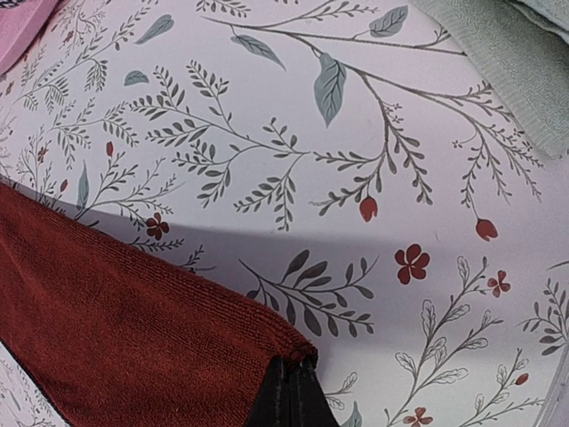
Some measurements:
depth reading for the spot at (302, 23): 144 mm
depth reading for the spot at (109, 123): 166 mm
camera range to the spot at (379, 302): 125 mm
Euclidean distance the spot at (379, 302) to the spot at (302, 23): 147 mm
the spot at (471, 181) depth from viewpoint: 120 mm
